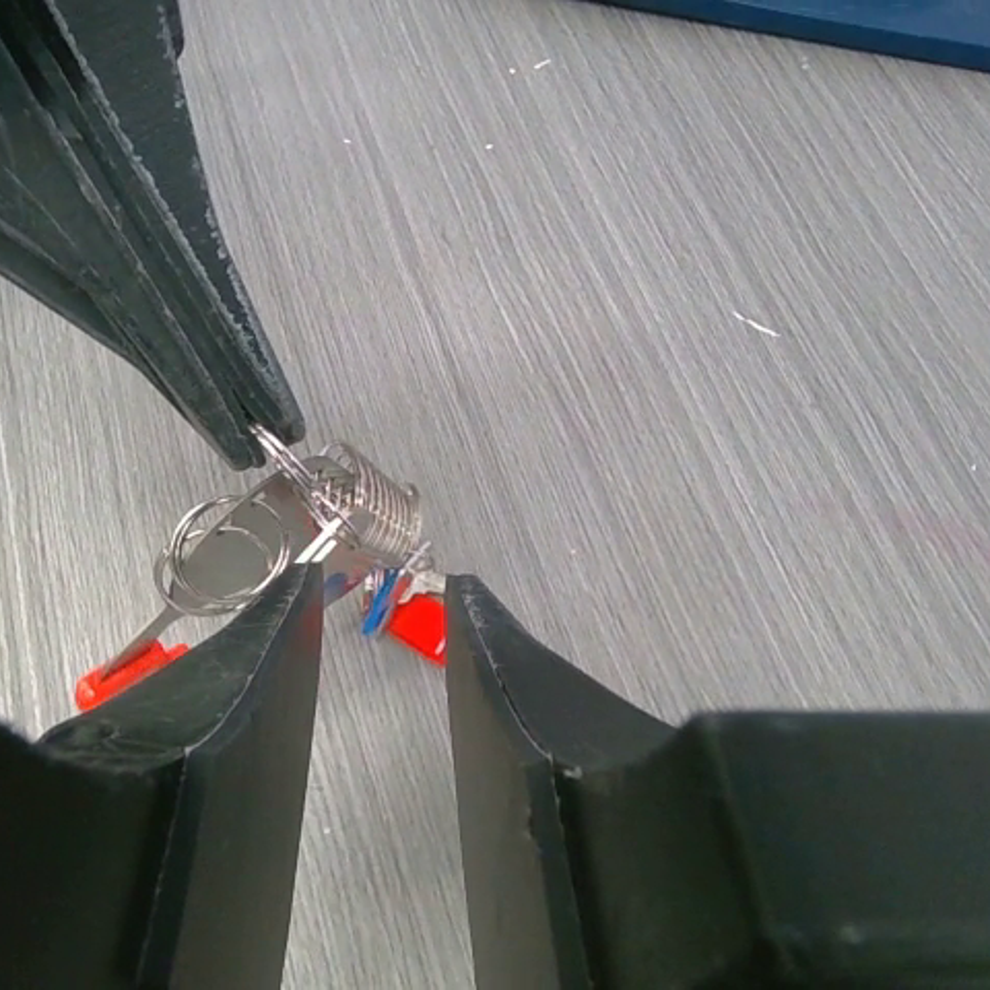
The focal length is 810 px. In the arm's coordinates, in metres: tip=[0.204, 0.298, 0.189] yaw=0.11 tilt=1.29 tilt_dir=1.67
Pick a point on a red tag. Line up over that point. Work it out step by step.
Red tag: pixel (415, 623)
Going straight down, the gripper lands at: (370, 724)
Offset right in the picture ~ 0.016 m
Offset up in the picture ~ 0.036 m
Picture right, in the arm's axes = (cos(yaw), sin(yaw)) = (cos(0.11), sin(0.11)) = (0.994, 0.110)
Picture up, in the arm's axes = (-sin(yaw), cos(yaw)) = (-0.110, 0.994)
Move = offset right * picture right + offset up * picture up = 0.016 * (0.994, 0.110) + 0.036 * (-0.110, 0.994) = (0.012, 0.038) m
New position = tip + move = (0.204, 0.298) + (0.012, 0.038) = (0.216, 0.336) m
Length of the move = sqrt(0.012**2 + 0.038**2) = 0.040 m
Lined up already (within 0.02 m)? 0.040 >= 0.02, so no
